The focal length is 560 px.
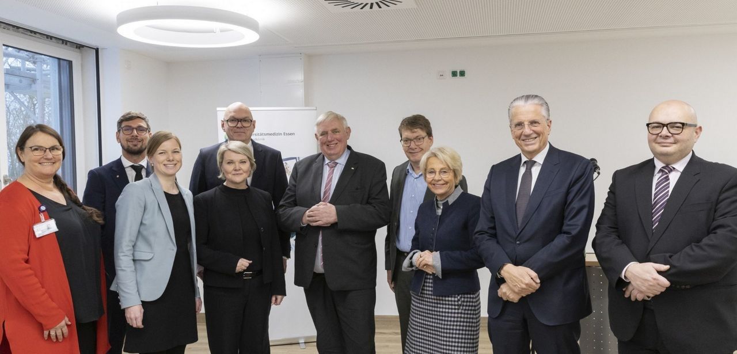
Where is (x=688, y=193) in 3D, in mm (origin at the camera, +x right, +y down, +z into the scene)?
(1336, 70, 2318)

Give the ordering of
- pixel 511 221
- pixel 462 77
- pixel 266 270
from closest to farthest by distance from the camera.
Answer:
pixel 511 221
pixel 266 270
pixel 462 77

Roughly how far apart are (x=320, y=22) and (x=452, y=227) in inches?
96.5

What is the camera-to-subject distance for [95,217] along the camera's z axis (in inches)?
109

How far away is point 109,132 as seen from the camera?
5.57 m

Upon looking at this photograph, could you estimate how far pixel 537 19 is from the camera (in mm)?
4527

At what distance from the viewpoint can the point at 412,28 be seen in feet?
15.6

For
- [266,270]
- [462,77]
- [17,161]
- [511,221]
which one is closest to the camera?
[511,221]

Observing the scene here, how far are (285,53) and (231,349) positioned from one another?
3655 millimetres

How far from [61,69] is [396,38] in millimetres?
3203

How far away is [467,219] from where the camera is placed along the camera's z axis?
2.83 meters

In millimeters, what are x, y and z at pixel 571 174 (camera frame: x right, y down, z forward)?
(912, -13, 2498)

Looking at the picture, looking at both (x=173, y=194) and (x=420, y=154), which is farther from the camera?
(x=420, y=154)

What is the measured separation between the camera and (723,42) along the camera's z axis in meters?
5.24

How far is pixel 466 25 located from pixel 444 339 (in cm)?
290

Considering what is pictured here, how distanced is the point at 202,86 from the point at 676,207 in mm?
5186

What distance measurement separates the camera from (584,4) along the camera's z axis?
406 cm

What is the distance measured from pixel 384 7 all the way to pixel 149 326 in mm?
2625

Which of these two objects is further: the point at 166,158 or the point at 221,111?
the point at 221,111

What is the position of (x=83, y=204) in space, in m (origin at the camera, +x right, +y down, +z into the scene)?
(-1.49, 0.14, 2.90)

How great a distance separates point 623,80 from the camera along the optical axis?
17.8 ft

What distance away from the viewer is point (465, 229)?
2.84m

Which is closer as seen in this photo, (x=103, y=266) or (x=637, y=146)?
(x=103, y=266)
